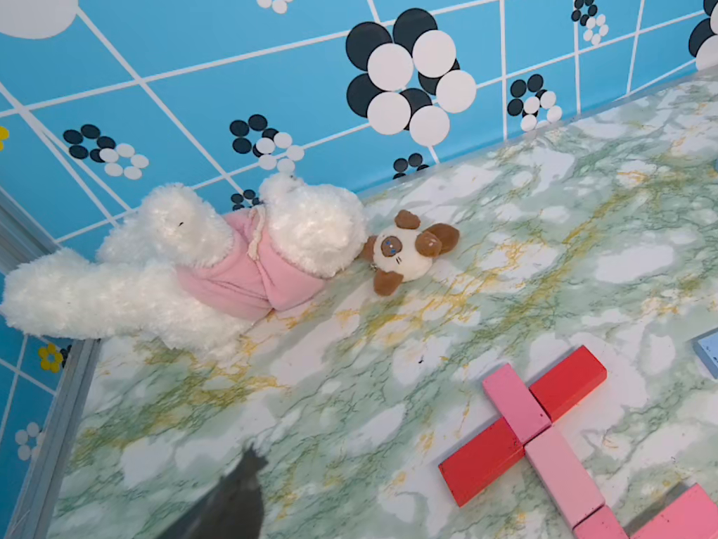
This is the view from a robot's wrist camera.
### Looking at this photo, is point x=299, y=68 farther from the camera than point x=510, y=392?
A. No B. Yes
B

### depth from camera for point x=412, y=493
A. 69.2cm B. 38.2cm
B

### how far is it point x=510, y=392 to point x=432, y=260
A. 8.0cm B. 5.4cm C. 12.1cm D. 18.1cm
D

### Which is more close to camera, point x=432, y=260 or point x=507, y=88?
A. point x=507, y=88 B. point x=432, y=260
B

